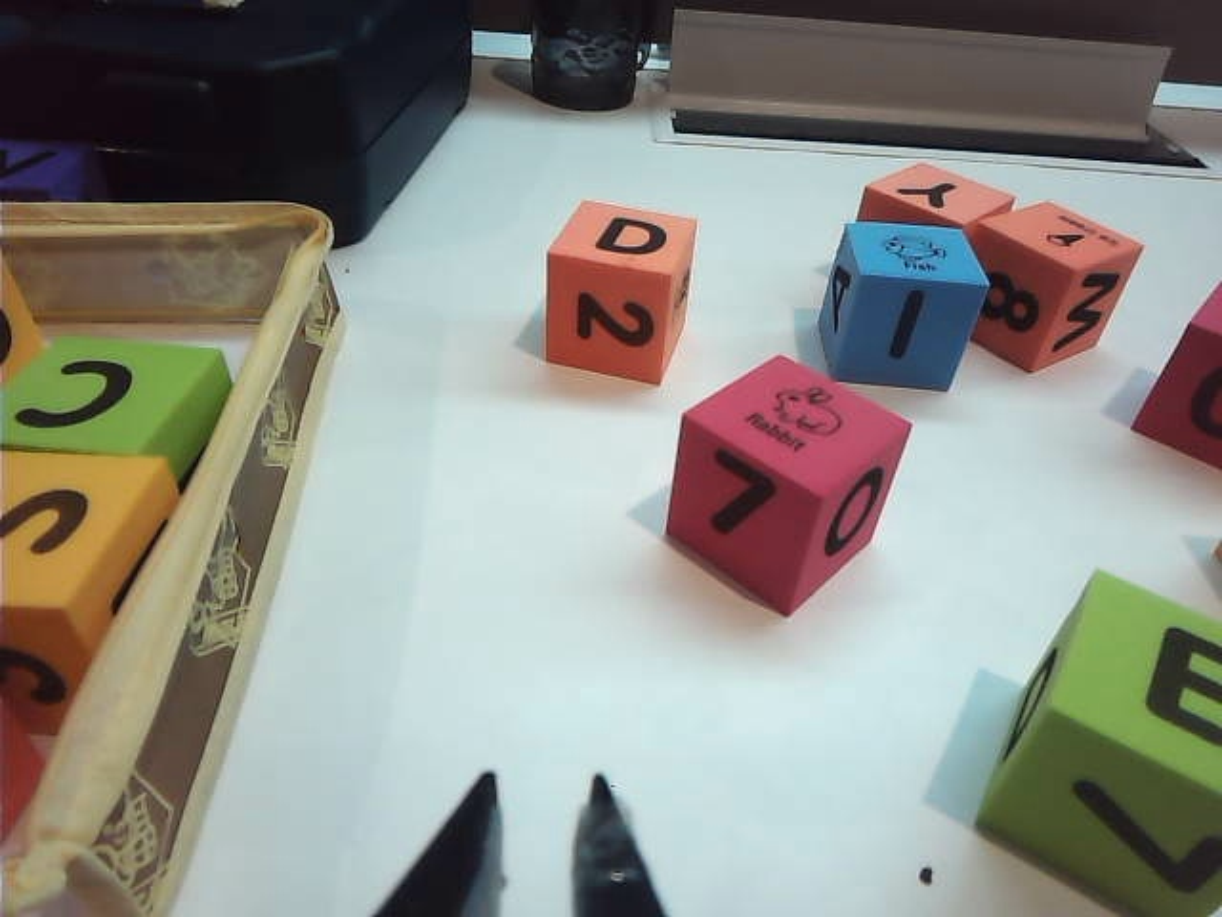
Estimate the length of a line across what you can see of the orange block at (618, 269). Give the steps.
Real size ~ 6.9 cm
Endpoints: (600, 371), (630, 208)
Apparent size = sqrt((630 - 600)**2 + (371 - 208)**2) = 166 px
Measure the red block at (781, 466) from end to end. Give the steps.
Real size ~ 6.9 cm
Endpoints: (725, 570), (830, 379)
Apparent size = sqrt((830 - 725)**2 + (570 - 379)**2) = 218 px
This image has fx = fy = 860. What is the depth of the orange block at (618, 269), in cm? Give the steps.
Distance from the camera = focal length * real size / apparent size = 860 * 6.9 / 166 = 35.7 cm
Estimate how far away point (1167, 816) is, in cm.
18.2
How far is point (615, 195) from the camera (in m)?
0.500
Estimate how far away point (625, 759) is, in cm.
22.6
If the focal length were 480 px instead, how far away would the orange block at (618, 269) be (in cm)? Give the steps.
Distance from the camera = focal length * real size / apparent size = 480 * 6.9 / 166 = 20.0 cm
